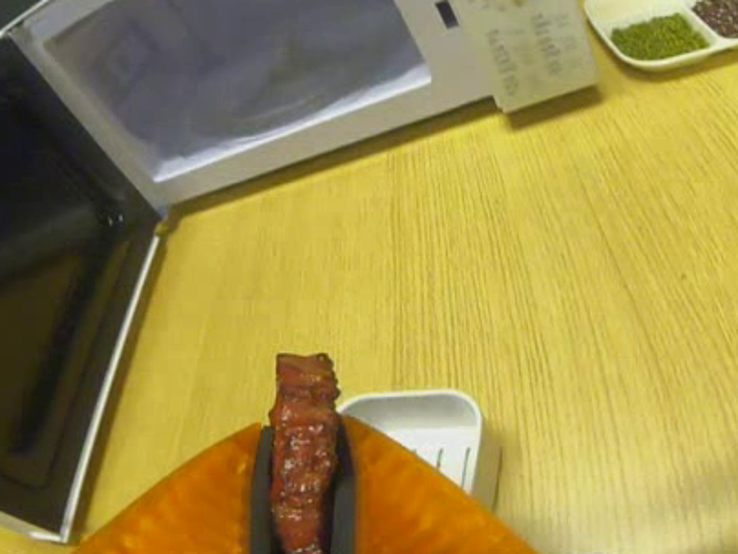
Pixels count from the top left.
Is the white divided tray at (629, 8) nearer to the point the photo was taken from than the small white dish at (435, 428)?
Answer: No
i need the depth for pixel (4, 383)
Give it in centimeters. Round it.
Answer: 30 centimeters, roughly.
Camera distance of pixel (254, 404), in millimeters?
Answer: About 342 millimeters.
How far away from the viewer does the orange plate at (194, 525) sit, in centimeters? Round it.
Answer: It's about 10 centimeters away.
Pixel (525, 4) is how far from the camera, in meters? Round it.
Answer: The camera is 0.33 meters from pixel (525, 4).
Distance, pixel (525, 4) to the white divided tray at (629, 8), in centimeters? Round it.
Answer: I'd say 17 centimeters.
